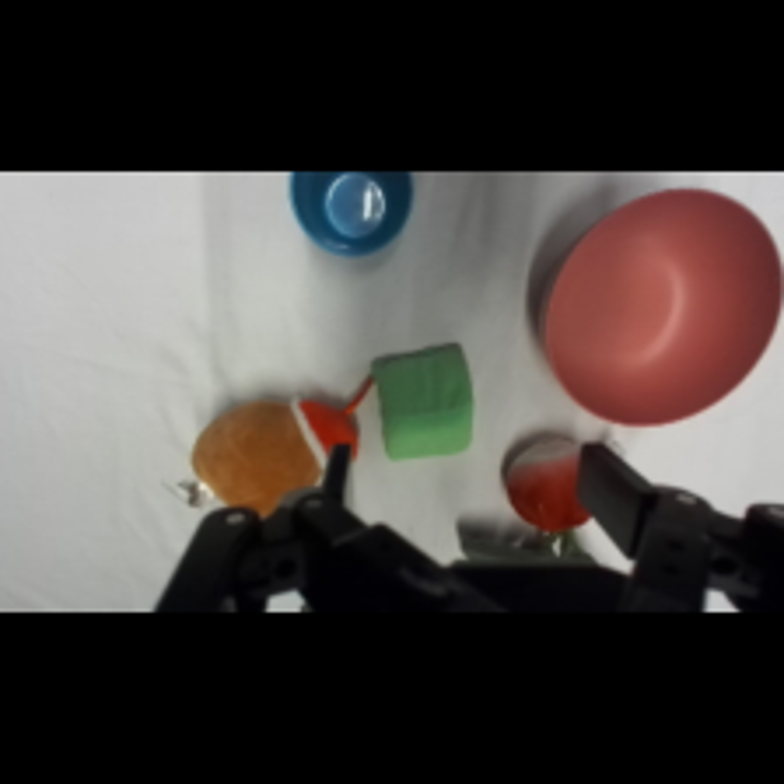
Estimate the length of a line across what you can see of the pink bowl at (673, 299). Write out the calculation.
Actual size ≈ 17.0 cm
Opposite edges: (589, 232), (738, 381)
Size in pixels = √((738 − 589)² + (381 − 232)²) = 211 px
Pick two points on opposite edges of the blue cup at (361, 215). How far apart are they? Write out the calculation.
Actual size ≈ 8.4 cm
Opposite edges: (299, 215), (407, 215)
Size in pixels = 407 − 299 = 108 px
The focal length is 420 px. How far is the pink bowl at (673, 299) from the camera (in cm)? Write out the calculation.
Depth = focal length × actual size ÷ size in pixels = 420 × 17.0 ÷ 211 = 33.8 cm
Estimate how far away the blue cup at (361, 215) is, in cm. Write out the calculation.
Depth = focal length × actual size ÷ size in pixels = 420 × 8.4 ÷ 108 = 32.7 cm
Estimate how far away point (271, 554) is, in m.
0.100
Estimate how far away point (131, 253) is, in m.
0.353
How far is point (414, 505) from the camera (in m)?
0.426
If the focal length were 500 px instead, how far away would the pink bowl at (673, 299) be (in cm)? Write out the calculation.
Depth = focal length × actual size ÷ size in pixels = 500 × 17.0 ÷ 211 = 40.3 cm
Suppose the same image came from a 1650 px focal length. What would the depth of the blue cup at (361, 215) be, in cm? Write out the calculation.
Depth = focal length × actual size ÷ size in pixels = 1650 × 8.4 ÷ 108 = 128.3 cm
